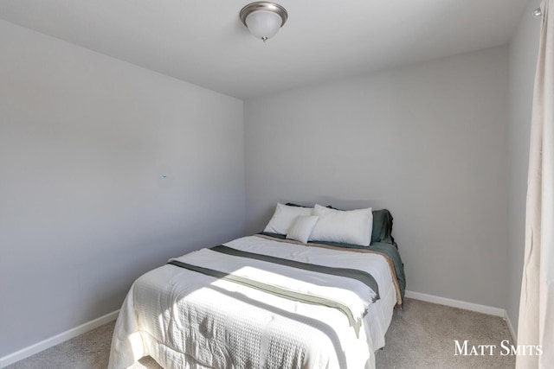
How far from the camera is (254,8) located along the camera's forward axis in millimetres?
1764

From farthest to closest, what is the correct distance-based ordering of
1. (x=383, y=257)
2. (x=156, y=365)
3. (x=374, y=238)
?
(x=374, y=238) > (x=383, y=257) > (x=156, y=365)

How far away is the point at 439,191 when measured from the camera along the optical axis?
2.66 m

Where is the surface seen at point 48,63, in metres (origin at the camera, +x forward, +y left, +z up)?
(2.12, 1.79, 0.95)

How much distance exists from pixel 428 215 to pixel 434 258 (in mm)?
435

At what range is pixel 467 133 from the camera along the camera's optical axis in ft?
8.27

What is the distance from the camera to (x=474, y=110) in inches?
98.0

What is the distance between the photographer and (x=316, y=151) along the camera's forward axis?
133 inches

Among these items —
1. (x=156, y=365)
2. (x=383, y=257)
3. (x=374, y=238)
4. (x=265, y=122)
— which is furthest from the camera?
(x=265, y=122)

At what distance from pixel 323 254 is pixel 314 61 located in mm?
1838

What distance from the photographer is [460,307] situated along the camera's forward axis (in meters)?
2.60

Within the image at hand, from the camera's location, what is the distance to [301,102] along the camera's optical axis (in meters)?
3.47

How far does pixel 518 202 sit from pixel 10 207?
3694mm

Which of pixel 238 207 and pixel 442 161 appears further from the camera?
pixel 238 207

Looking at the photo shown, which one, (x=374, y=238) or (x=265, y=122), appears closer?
(x=374, y=238)

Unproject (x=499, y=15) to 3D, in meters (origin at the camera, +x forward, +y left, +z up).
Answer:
(1.95, -1.60, 1.21)

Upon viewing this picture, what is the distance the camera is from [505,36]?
2.23m

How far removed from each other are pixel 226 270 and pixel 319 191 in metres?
1.77

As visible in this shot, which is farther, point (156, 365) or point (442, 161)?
point (442, 161)

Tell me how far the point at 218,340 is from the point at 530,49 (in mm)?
2582

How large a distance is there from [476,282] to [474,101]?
5.50ft

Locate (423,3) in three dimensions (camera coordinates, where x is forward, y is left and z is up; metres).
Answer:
(1.79, -0.97, 1.19)

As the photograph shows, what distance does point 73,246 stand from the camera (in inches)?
89.6
